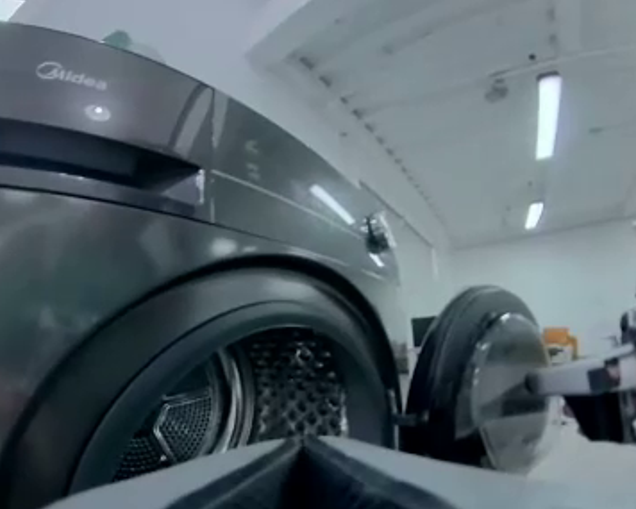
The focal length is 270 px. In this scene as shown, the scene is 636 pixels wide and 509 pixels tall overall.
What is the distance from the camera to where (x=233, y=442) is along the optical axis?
563 mm

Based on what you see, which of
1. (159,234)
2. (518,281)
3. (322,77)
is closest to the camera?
(159,234)

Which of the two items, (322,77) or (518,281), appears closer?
(322,77)

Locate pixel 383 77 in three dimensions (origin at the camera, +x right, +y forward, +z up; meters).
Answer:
(0.559, 2.134, 1.501)

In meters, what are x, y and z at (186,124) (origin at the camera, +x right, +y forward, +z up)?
(-0.090, 0.174, 0.096)

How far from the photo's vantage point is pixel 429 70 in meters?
2.029

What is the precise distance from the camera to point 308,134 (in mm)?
1950

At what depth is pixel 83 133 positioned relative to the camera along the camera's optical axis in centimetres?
11.6

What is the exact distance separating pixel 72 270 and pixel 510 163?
170.07 inches

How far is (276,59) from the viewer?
1657 millimetres

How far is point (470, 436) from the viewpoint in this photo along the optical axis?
32.6cm

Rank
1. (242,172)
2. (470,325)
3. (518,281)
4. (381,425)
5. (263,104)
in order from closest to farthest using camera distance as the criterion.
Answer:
(242,172)
(381,425)
(470,325)
(263,104)
(518,281)

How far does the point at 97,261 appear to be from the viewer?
4.22 inches

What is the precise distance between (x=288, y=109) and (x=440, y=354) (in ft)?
6.197

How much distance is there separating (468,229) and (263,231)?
6.160 m

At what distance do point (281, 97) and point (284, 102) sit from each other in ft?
0.144

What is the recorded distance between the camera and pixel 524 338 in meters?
0.455

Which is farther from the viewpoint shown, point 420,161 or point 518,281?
point 518,281

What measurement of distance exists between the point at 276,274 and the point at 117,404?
14.8 cm

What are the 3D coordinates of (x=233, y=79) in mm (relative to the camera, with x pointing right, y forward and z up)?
(-456, 1407, 1018)

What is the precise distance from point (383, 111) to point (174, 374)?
115.24 inches

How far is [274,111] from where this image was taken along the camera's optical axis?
1.657m

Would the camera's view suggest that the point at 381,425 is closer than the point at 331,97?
Yes
